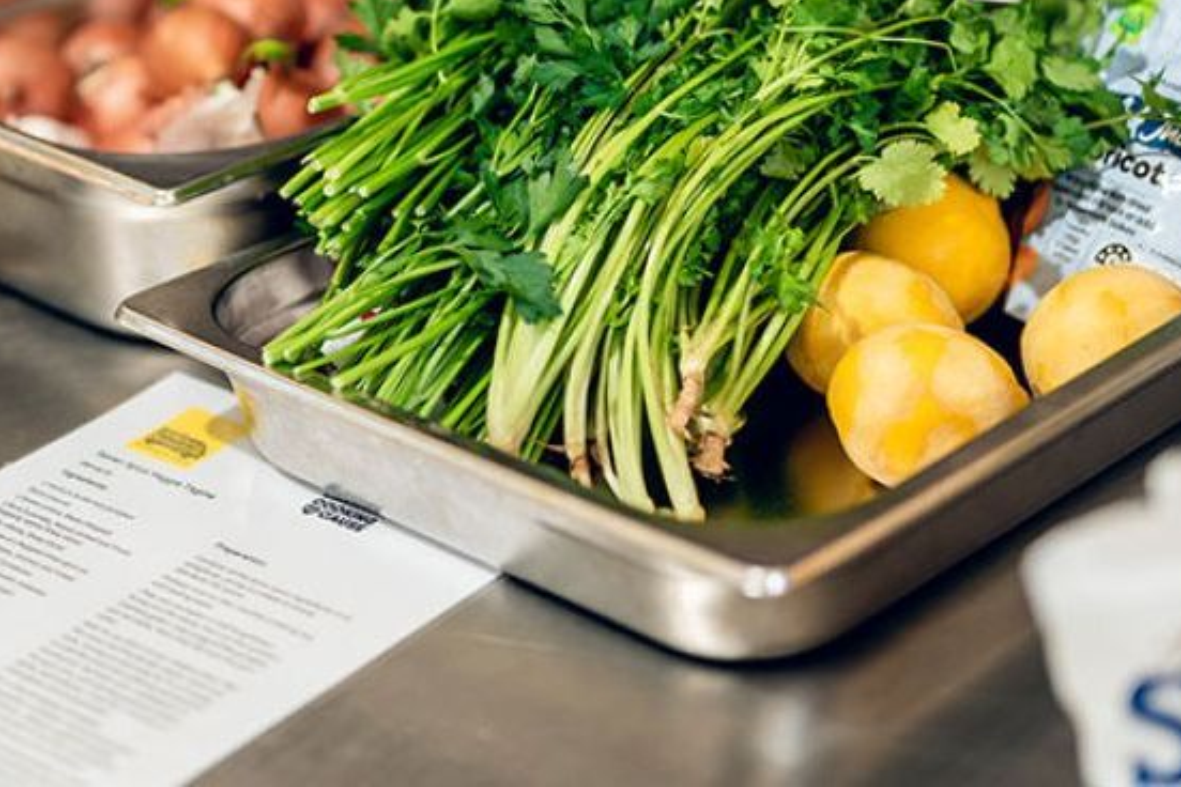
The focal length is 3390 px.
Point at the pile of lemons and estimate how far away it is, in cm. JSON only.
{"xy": [929, 347], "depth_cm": 112.7}
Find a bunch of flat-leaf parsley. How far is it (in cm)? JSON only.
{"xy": [657, 167], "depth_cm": 114.7}
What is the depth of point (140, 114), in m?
1.390
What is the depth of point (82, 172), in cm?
124.9
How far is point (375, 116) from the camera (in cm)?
120.2
